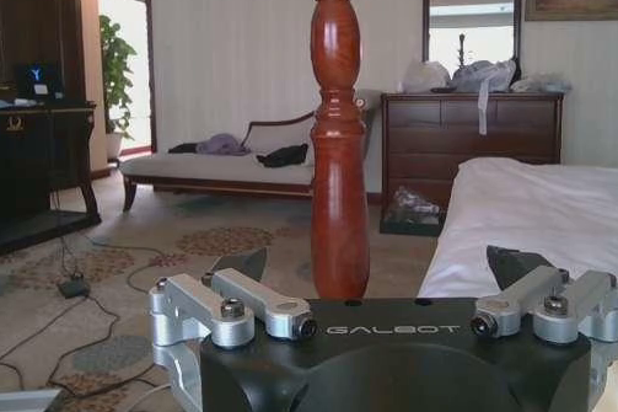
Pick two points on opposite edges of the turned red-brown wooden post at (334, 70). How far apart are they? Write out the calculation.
Real span ≈ 6.7 cm
Edges: (313, 71), (358, 70)
Span in pixels = √((358 − 313)² + (71 − 70)²) = 45 px
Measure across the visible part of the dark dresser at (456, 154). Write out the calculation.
Real span ≈ 113.6 cm
Edges: (383, 154), (559, 154)
Span in pixels = 559 − 383 = 176 px
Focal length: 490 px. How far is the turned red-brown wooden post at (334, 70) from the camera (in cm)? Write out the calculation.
Depth = focal length × real span / span in pixels = 490 × 6.7 / 45 = 73.0 cm
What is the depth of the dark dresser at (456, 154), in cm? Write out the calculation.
Depth = focal length × real span / span in pixels = 490 × 113.6 / 176 = 316.3 cm
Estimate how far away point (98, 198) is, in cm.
405.2
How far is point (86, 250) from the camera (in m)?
2.717
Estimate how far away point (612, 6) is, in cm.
335.0
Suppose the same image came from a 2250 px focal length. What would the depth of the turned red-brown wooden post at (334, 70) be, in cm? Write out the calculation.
Depth = focal length × real span / span in pixels = 2250 × 6.7 / 45 = 335.0 cm
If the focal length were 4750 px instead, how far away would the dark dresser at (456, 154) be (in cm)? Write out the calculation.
Depth = focal length × real span / span in pixels = 4750 × 113.6 / 176 = 3065.9 cm
